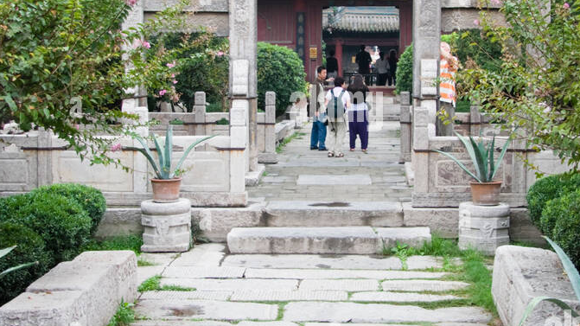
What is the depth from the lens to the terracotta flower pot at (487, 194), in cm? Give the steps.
Opposite edges: (470, 191), (500, 191)
Physical span parallel to the image plane: about 31.2 cm
Span in the image = 500 - 470 = 30 px
Focal length: about 890 px
Depth = focal length * physical span / span in the image = 890 * 31.2 / 30 = 925.6 cm
